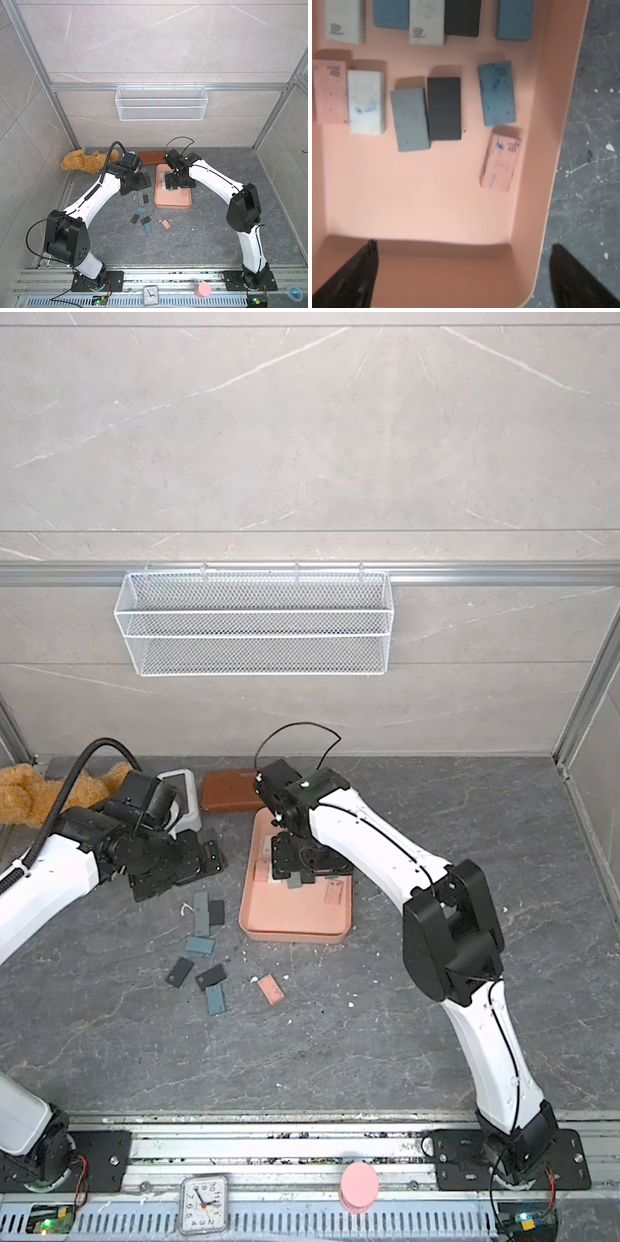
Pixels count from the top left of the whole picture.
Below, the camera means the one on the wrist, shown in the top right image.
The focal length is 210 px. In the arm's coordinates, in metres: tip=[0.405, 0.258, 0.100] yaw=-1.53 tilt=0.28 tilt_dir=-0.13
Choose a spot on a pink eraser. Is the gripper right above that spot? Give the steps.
Pink eraser: pixel (499, 162)
Spot straight below the gripper: (463, 176)
Offset right in the image ≈ 0.030 m
Offset up in the image ≈ 0.015 m
Image right, in the arm's axes = (cos(yaw), sin(yaw)) = (cos(-1.53), sin(-1.53)) = (0.041, -0.999)
Image up, in the arm's axes = (-sin(yaw), cos(yaw)) = (0.999, 0.041)
Move = offset right × image right + offset up × image up = 0.030 × (0.041, -0.999) + 0.015 × (0.999, 0.041) = (0.016, -0.029) m
Target = tip + move = (0.405, 0.258) + (0.016, -0.029) = (0.421, 0.229) m
Length of the move = √(0.016² + (-0.029)²) = 0.033 m
Lined up (within 0.02 m)? 0.033 ≥ 0.02, so no
